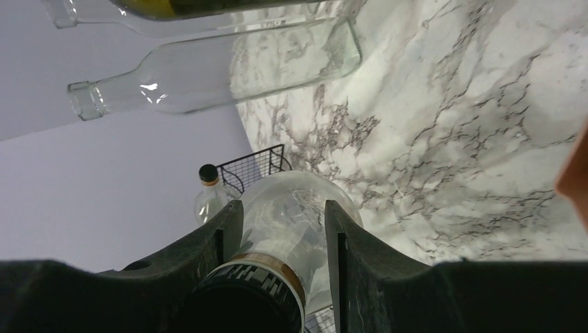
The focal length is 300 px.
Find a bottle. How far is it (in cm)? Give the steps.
Location: (199, 74)
Endpoints: (70, 102), (356, 39)
Span in the image = √((356 - 70)² + (102 - 39)²) = 293 px
Actual span ≈ 25.9 cm
Distance = focal length × actual span / span in the image = 300 × 25.9 / 293 = 26.5 cm
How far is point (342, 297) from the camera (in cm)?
9.8
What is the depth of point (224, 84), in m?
0.261
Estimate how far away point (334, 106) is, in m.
0.382
